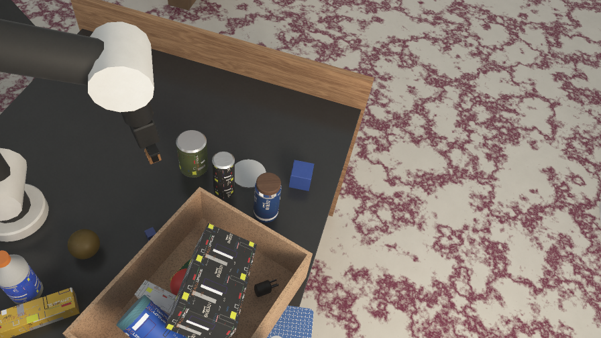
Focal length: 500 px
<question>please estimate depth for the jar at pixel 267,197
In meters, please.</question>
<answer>Depth: 1.14 metres.</answer>
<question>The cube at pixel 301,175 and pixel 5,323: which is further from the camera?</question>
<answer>The cube at pixel 301,175, it's more distant.</answer>
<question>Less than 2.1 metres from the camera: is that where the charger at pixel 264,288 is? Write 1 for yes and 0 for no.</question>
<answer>1</answer>
